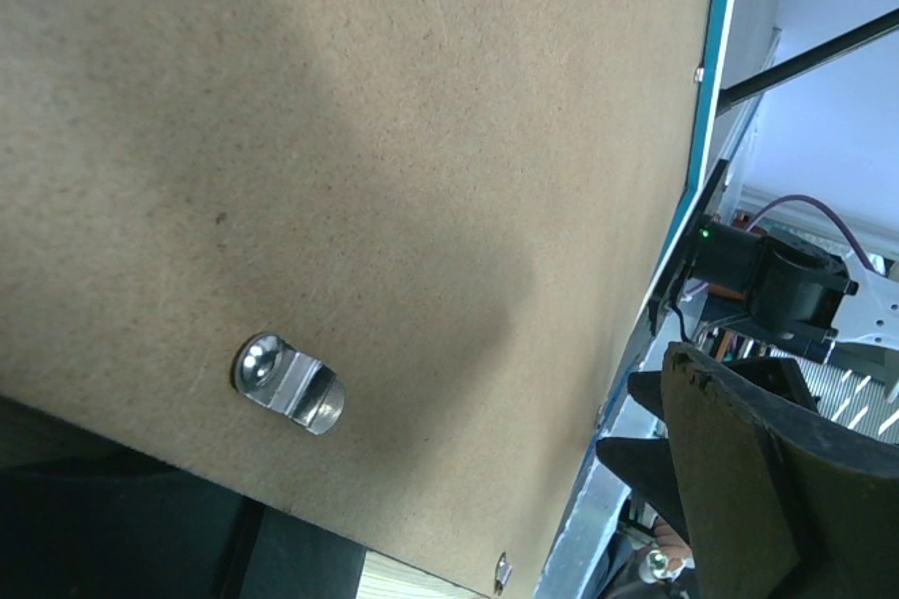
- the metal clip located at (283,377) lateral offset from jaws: left: 3.2 centimeters
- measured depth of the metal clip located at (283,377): 8.0 centimeters
